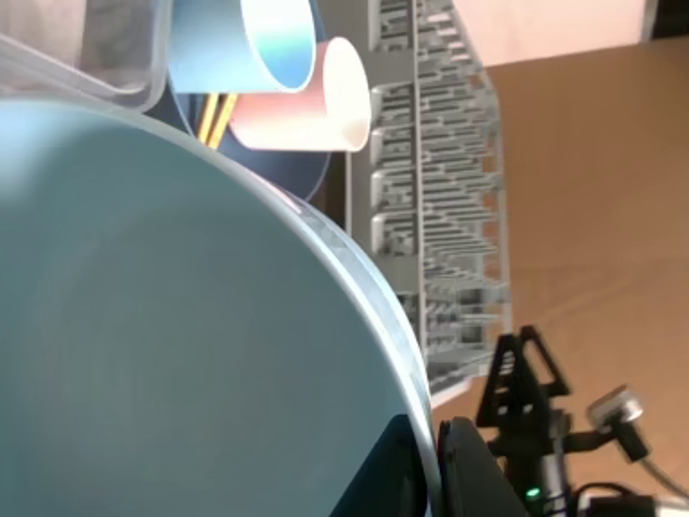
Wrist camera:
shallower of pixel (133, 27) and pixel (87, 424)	Pixel (87, 424).
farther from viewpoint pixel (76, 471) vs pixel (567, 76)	Pixel (567, 76).
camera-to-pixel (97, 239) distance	14.2 cm.
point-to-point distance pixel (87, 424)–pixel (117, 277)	3.9 cm.
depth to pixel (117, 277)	14.7 cm.
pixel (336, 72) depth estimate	39.3 cm.
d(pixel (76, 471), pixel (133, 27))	15.1 cm.
